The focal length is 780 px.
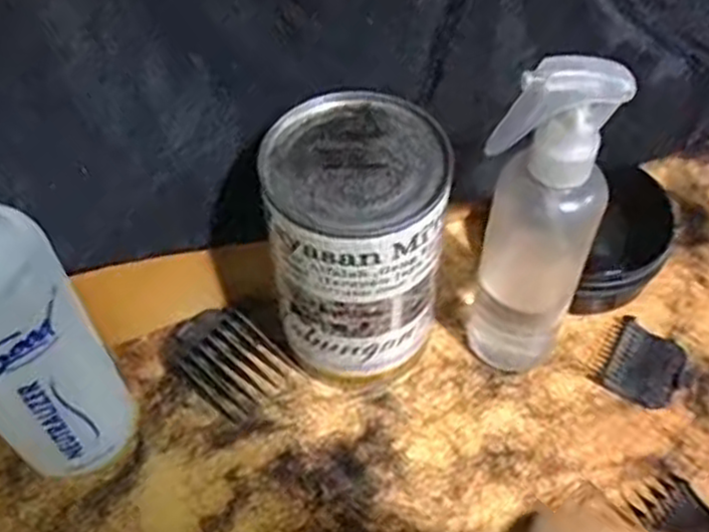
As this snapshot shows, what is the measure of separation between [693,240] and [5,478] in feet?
1.408

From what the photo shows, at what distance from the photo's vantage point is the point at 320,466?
41.0 centimetres

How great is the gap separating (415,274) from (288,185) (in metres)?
0.074

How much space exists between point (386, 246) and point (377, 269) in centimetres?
1.3

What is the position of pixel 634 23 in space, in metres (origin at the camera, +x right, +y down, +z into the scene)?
(0.155, -0.134, 0.445)

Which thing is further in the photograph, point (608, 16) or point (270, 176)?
point (608, 16)

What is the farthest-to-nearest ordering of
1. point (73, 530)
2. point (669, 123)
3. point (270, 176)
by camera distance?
1. point (669, 123)
2. point (73, 530)
3. point (270, 176)

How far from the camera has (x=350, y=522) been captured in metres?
0.393

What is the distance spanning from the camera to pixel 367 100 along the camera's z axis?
0.372m

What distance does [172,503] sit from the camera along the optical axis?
0.399 meters

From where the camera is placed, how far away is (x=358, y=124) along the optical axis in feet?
1.203

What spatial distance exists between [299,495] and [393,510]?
0.049 m

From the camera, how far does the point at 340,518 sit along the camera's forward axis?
15.52 inches

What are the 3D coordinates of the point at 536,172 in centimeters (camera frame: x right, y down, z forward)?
(8.0, -4.1, 34.8)

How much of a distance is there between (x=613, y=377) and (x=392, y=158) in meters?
0.191

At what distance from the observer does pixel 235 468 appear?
16.16 inches

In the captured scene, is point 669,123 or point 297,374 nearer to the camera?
point 297,374

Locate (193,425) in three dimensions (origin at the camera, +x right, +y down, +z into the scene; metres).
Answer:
(-0.088, 0.087, 0.424)

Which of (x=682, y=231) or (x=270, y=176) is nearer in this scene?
(x=270, y=176)

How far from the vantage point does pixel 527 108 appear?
1.056 ft

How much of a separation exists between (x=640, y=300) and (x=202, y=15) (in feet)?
0.973

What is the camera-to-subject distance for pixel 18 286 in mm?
299

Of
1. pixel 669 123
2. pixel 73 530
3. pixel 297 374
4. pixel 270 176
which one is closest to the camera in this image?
pixel 270 176
